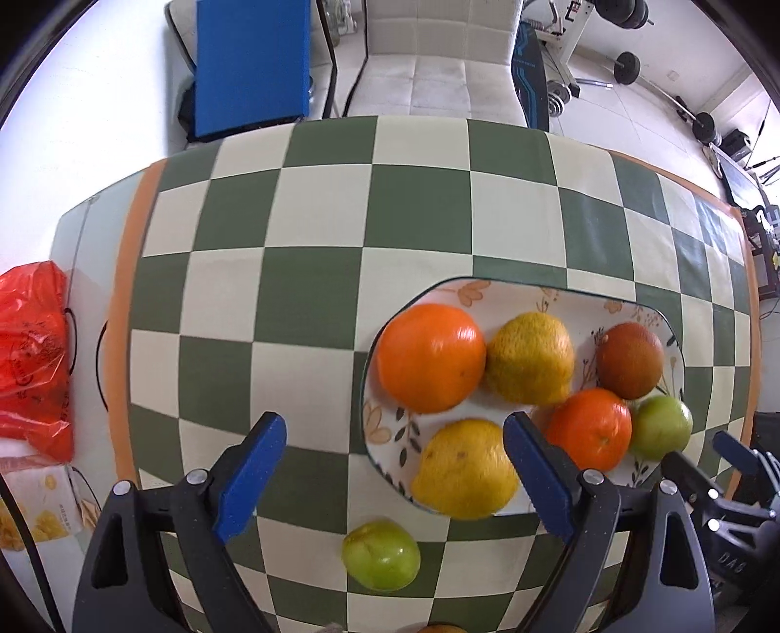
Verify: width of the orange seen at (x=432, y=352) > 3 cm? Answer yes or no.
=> yes
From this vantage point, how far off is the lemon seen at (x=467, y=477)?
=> roughly 13.4 cm
